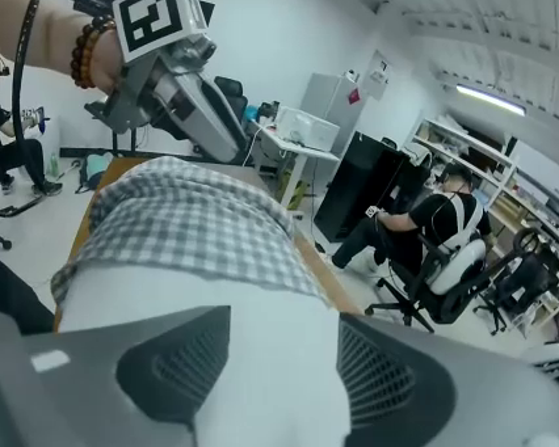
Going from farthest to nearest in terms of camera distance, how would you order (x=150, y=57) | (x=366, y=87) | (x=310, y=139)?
1. (x=366, y=87)
2. (x=310, y=139)
3. (x=150, y=57)

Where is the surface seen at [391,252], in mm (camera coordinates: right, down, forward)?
(731, 195, 1204)

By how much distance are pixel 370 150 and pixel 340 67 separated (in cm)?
139.9

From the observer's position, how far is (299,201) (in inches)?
77.73

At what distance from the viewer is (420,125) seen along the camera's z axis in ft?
9.705

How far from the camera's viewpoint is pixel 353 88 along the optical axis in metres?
1.741

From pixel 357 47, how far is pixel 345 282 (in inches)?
104.52

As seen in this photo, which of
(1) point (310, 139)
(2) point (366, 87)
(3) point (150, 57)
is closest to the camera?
(3) point (150, 57)

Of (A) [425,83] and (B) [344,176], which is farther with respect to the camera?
(A) [425,83]

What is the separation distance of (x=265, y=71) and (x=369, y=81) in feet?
4.446

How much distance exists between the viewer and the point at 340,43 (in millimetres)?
1783

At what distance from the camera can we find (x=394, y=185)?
168.6 cm

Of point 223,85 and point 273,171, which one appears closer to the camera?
point 223,85

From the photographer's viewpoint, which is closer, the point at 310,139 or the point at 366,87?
the point at 310,139

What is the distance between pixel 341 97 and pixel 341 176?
865mm

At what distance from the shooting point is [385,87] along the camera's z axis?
2217 millimetres

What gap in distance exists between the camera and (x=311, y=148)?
5.033 feet

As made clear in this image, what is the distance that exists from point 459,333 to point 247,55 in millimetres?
3330

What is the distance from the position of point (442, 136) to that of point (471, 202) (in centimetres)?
325.0

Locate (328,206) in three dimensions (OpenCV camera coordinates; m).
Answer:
(0.460, -0.159, 1.840)

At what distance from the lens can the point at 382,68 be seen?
2044 millimetres

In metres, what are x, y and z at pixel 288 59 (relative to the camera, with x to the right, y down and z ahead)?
(0.074, -1.754, 1.778)

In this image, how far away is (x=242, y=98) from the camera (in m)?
1.807
